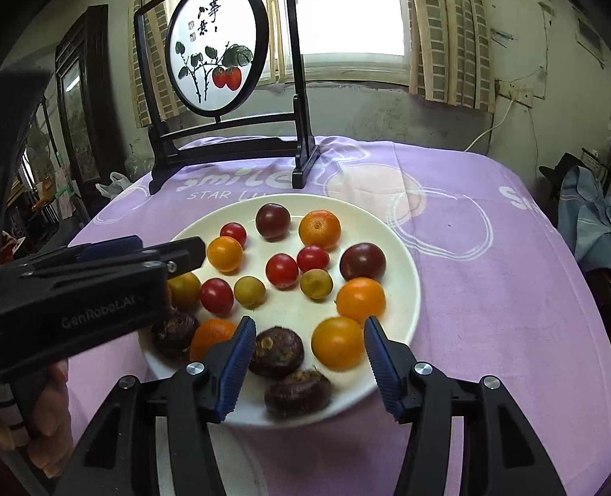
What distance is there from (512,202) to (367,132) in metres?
0.776

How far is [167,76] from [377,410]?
133.6 centimetres

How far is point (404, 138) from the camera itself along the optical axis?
905 mm

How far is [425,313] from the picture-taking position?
191 mm

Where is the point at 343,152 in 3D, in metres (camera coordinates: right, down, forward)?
(0.075, -0.194, 0.465)

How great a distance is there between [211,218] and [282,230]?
91mm

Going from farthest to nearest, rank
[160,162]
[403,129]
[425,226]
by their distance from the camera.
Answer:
1. [403,129]
2. [160,162]
3. [425,226]

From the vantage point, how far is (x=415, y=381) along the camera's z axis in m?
0.069

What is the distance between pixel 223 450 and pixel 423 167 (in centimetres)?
47.0

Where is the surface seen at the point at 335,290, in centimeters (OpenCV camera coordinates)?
(2.7, 3.9, 21.8)

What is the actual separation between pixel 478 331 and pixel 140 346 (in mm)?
280

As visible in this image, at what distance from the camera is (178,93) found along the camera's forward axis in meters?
0.406

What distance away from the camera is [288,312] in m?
0.206

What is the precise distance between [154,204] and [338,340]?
0.415 meters

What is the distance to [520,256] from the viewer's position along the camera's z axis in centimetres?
21.2

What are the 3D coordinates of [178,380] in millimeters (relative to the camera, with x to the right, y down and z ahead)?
(-44, 44, 66)

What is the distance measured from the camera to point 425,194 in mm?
322

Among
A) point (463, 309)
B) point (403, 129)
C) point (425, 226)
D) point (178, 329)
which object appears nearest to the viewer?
point (178, 329)

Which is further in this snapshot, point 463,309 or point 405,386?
point 463,309

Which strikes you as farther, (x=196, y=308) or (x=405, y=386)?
(x=196, y=308)

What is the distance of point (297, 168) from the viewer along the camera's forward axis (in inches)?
15.25

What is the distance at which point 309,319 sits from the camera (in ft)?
0.649
